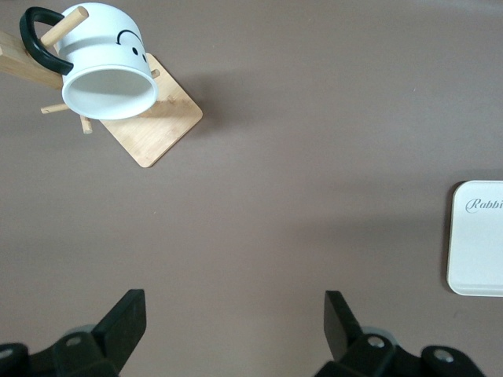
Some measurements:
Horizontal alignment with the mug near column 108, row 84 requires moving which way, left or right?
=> left
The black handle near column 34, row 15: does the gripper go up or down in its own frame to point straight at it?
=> up
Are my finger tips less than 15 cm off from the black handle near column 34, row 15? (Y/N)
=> N
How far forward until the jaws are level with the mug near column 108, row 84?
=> 0.196 m
